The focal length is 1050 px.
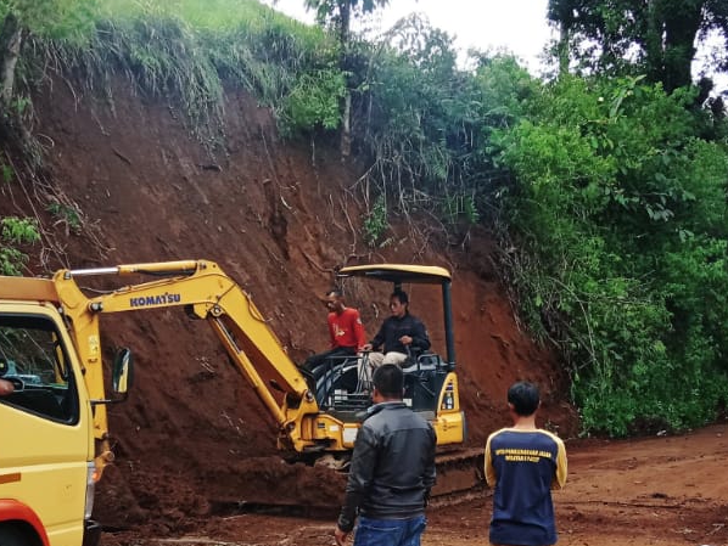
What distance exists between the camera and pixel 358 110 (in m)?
19.7

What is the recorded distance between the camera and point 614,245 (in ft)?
74.8

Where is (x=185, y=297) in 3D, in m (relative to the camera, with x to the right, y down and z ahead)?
(-1.74, 0.24, 10.25)

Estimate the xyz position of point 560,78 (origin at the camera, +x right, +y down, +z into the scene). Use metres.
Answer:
(4.39, -4.34, 24.13)

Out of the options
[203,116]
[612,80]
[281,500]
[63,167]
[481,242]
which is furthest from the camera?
[612,80]

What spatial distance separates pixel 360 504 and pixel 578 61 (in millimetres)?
24785

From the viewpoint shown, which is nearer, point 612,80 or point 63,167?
point 63,167

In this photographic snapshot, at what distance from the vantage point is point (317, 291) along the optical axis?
1706 cm

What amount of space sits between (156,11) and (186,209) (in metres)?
3.15

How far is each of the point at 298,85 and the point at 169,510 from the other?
9.49m

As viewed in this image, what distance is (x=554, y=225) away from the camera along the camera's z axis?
71.5 ft

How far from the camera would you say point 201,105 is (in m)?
16.9

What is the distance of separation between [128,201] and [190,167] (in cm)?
168

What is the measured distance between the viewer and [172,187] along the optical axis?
51.9ft

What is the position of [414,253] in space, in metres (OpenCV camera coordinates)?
(0.93, -0.35, 19.72)

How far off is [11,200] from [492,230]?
10963mm

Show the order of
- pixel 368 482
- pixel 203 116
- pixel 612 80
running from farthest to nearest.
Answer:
pixel 612 80 → pixel 203 116 → pixel 368 482

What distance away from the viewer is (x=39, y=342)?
31.5 feet

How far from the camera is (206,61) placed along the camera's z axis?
17.0 m

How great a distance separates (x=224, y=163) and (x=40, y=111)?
3385mm

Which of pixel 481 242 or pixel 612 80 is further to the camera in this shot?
pixel 612 80

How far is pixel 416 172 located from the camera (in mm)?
20342

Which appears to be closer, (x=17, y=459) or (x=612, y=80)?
(x=17, y=459)
